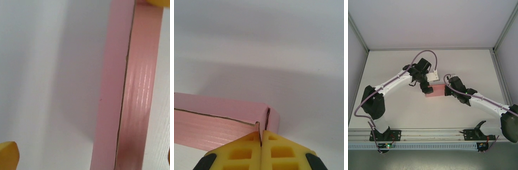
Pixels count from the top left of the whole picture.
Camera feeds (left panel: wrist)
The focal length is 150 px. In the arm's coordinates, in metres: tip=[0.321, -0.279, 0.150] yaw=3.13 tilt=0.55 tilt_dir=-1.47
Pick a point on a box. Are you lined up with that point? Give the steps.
Box: pixel (133, 109)
Spot straight below the gripper: (102, 125)
Error right in the picture ≈ 0.024 m
Error up in the picture ≈ 0.024 m
Picture right, in the arm's axes = (cos(yaw), sin(yaw)) = (cos(3.13), sin(3.13)) = (-1.000, 0.012)
Picture up, in the arm's axes = (-sin(yaw), cos(yaw)) = (-0.012, -1.000)
Move = error right × picture right + error up × picture up = 0.024 × (-1.000, 0.012) + 0.024 × (-0.012, -1.000) = (-0.024, -0.024) m
Target = tip + move = (0.321, -0.279) + (-0.024, -0.024) = (0.297, -0.303) m
Length of the move = √((-0.024)² + (-0.024)²) = 0.034 m
Lined up (within 0.02 m)? 0.034 ≥ 0.02, so no
